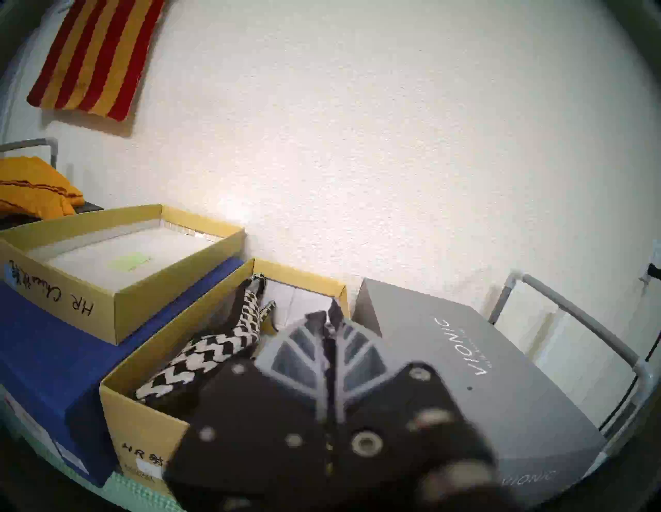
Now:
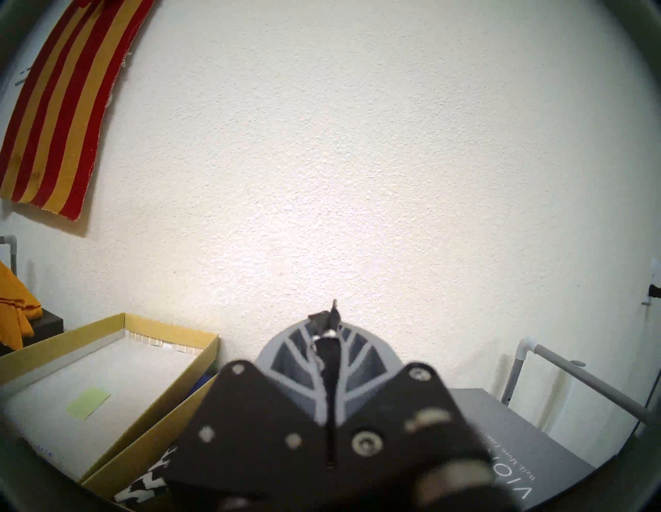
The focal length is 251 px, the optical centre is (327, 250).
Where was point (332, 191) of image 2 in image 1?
[357, 108]
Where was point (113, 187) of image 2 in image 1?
[158, 93]
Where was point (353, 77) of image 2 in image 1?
[387, 8]
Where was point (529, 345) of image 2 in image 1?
[519, 274]
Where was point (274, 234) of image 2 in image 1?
[301, 143]
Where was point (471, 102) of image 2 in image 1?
[495, 46]
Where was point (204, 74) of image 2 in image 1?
out of view
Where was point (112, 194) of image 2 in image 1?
[157, 100]
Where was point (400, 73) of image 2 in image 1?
[431, 11]
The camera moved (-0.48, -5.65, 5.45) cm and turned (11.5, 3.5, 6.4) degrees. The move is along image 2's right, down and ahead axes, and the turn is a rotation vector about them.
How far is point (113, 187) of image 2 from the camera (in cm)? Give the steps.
Same point in image 1: (158, 93)
Lens distortion: too large to triangulate
Estimated depth: about 33.3 cm
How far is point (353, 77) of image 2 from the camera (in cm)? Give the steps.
Same point in image 1: (387, 8)
Lens distortion: too large to triangulate
Estimated depth: about 33.1 cm
